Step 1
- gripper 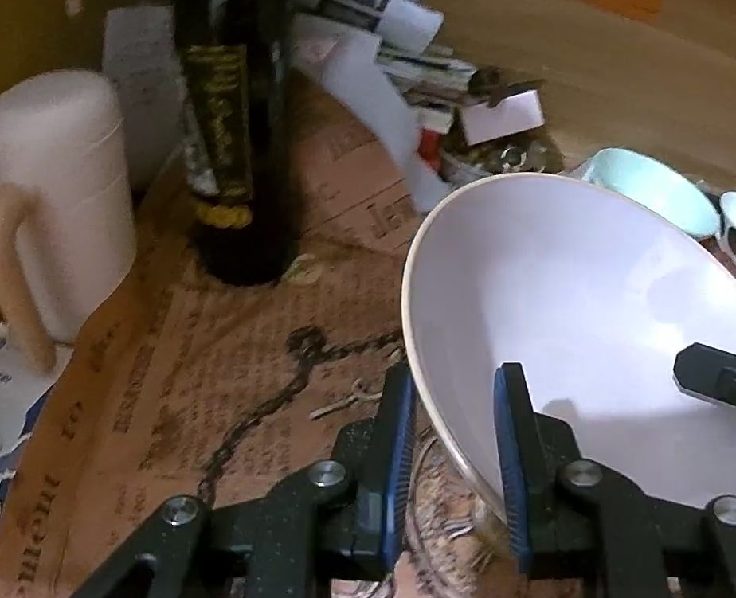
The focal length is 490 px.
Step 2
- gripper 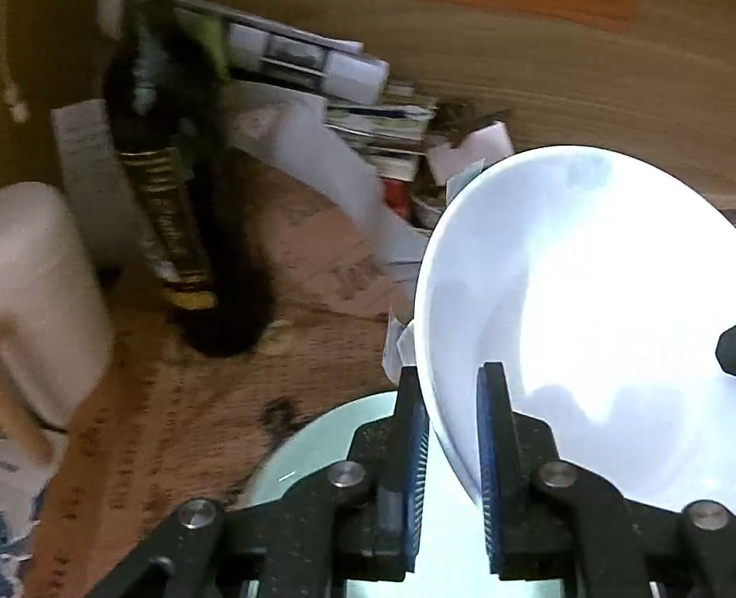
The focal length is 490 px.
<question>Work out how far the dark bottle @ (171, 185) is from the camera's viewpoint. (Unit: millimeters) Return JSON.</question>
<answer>{"estimate_mm": 262}</answer>
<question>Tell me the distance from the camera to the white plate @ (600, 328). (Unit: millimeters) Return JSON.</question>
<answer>{"estimate_mm": 148}</answer>
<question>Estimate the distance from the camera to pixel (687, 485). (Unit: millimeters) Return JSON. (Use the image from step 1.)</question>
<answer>{"estimate_mm": 128}</answer>
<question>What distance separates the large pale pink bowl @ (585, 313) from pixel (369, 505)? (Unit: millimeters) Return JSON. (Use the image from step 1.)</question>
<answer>{"estimate_mm": 123}</answer>
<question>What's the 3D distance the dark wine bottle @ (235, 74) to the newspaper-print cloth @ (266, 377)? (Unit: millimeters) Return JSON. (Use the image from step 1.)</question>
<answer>{"estimate_mm": 174}</answer>
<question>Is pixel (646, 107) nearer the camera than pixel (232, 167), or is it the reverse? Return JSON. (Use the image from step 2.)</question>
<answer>{"estimate": "pixel (232, 167)"}</answer>
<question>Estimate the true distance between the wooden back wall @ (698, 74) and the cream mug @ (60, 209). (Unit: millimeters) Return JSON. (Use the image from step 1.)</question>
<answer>{"estimate_mm": 617}</answer>
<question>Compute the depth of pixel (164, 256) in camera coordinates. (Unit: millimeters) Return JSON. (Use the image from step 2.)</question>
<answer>{"estimate_mm": 297}</answer>
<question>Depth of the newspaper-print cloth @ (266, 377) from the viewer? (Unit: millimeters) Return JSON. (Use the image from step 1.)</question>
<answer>{"estimate_mm": 284}</answer>
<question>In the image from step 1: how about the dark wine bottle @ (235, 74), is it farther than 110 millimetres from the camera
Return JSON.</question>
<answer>{"estimate": true}</answer>
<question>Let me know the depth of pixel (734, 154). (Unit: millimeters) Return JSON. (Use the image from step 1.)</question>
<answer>{"estimate_mm": 486}</answer>
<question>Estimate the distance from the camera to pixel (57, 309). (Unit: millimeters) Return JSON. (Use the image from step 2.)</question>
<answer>{"estimate_mm": 244}</answer>
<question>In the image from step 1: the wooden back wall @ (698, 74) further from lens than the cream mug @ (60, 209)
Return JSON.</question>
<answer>{"estimate": true}</answer>
